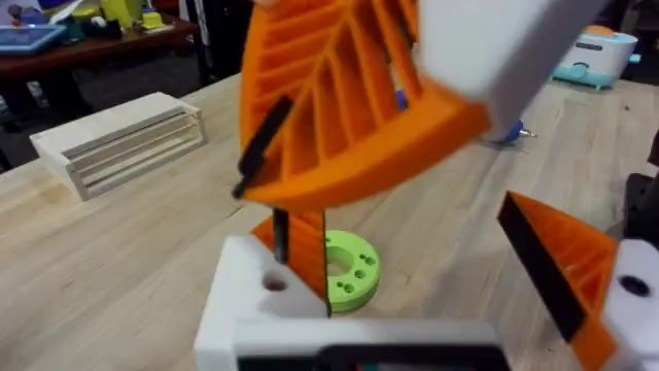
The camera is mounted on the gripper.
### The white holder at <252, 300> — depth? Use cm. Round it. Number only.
10

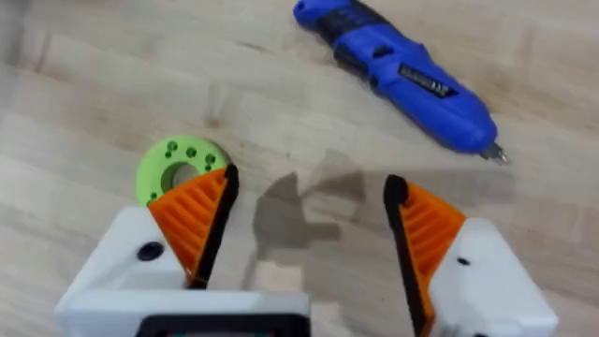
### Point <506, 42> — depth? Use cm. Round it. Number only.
31

